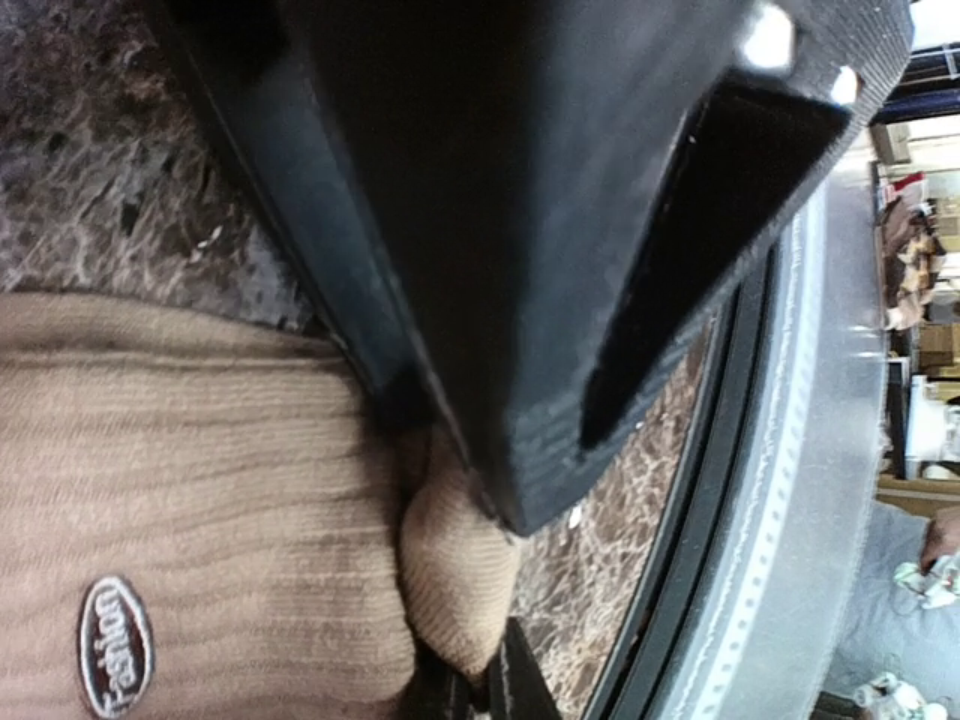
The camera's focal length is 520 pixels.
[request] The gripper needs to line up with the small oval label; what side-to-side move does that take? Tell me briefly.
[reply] Roughly 5.4cm left for the small oval label.
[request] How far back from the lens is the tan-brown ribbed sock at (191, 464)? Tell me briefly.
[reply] I'd say 6.9cm.
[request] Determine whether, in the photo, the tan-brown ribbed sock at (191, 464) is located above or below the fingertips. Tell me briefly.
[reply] The tan-brown ribbed sock at (191, 464) appears above the fingertips in the photo.
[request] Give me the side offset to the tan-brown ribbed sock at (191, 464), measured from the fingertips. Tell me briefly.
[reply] About 4.4cm left, I think.
